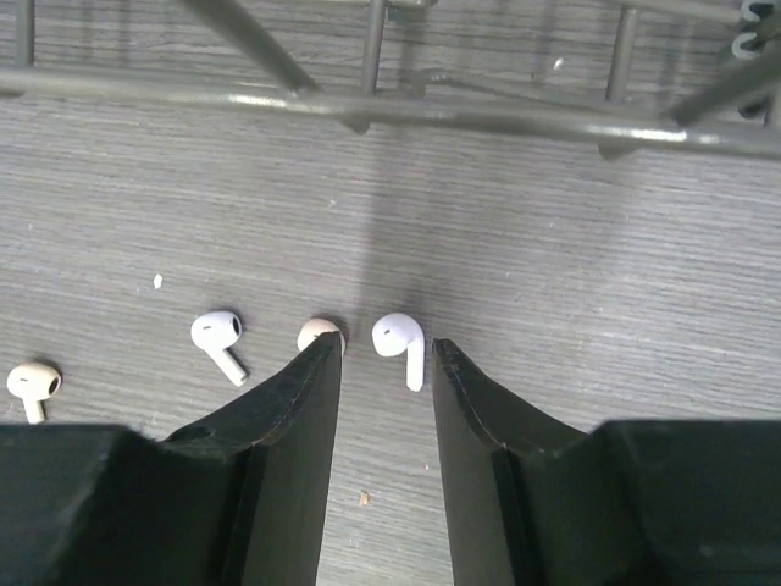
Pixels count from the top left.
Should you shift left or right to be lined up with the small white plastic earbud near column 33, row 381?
Left, no doubt.
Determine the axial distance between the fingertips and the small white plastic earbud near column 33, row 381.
It's 0.7 in.
